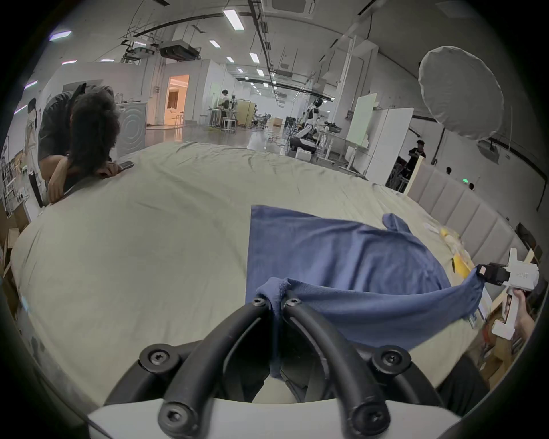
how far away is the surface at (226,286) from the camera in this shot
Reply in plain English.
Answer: The surface at (226,286) sits about 220 mm away.
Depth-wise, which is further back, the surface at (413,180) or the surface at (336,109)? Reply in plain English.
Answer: The surface at (336,109) is more distant.
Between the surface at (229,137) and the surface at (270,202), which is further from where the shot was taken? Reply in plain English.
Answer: The surface at (229,137) is further.
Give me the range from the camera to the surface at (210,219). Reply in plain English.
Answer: I'd estimate 333 mm.
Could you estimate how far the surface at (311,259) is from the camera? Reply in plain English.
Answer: The camera is 299 mm from the surface at (311,259).
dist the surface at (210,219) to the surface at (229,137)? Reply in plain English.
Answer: Around 4443 mm, point to point.
